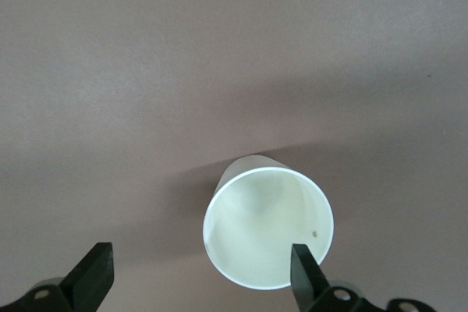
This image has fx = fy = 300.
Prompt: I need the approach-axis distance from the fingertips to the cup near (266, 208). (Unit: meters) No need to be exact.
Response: Around 0.09 meters forward.

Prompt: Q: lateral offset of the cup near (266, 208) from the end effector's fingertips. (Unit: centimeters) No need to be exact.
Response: Should be 5 centimeters right.

